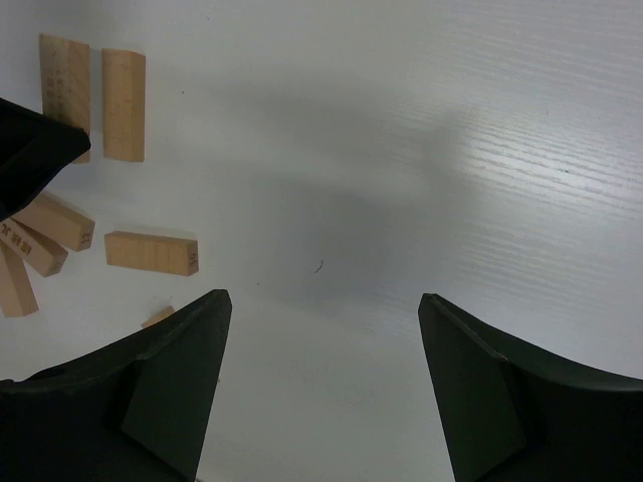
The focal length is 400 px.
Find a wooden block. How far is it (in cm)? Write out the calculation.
Position in the image: (124, 67)
Edges: (124, 50), (124, 160)
Size in the image = 160 - 50 = 110 px
Real size ~ 7.4 cm
Depth = focal length * real size / size in the image = 400 * 7.4 / 110 = 26.9 cm
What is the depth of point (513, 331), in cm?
25.0
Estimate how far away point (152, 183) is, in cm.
29.8
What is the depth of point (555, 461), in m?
0.064
